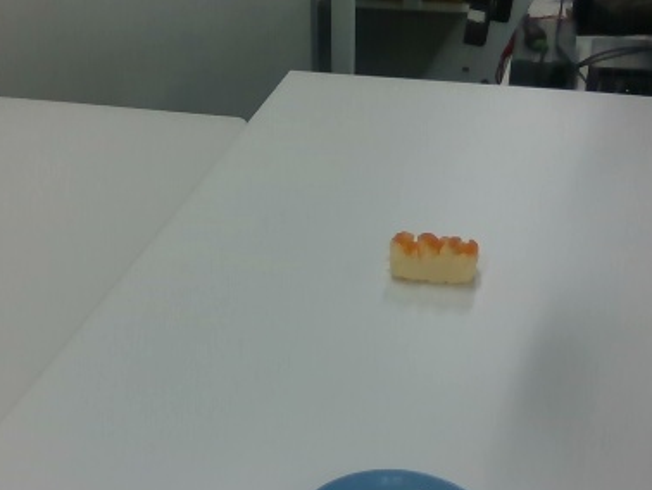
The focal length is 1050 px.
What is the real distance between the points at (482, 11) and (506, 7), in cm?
10.3
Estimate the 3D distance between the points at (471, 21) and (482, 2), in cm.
3.2
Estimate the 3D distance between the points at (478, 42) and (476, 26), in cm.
1.6
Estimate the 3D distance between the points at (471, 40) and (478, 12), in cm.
2.9
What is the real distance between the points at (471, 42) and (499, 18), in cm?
9.3
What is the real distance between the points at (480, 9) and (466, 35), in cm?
3.0
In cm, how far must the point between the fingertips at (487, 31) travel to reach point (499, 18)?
4.3
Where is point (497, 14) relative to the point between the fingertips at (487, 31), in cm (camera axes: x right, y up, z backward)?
1.8, 2.7, -2.9
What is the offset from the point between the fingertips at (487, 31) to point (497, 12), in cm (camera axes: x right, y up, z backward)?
1.8, 2.9, -2.8
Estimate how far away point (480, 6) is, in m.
1.017
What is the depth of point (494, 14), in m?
1.128
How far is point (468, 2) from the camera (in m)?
1.019
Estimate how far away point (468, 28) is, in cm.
104.8
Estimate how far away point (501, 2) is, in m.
1.119
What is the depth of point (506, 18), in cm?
112.4
